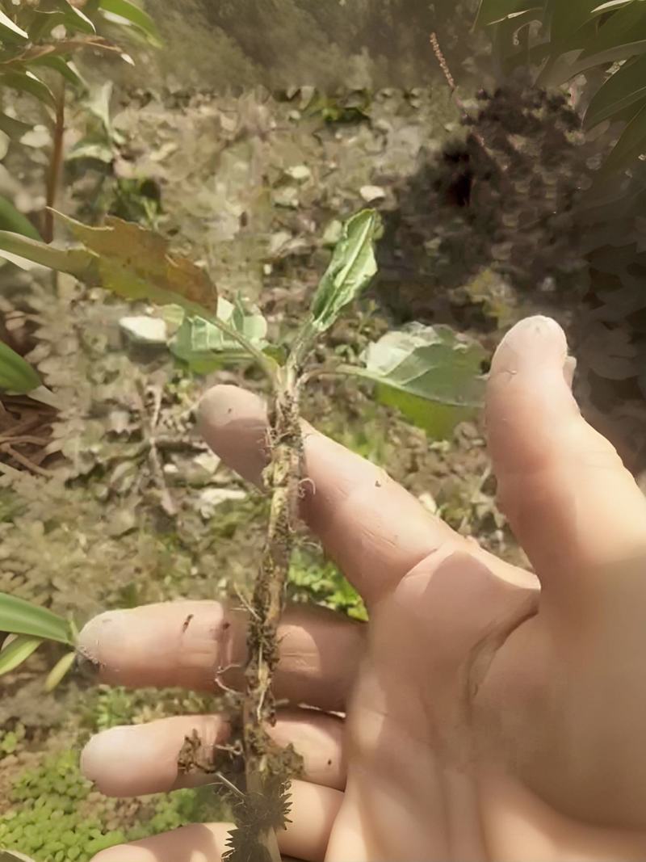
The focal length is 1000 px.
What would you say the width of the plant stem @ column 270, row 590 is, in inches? 0.3
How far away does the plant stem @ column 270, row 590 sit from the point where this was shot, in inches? 10.6
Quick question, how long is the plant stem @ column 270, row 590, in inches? 5.1
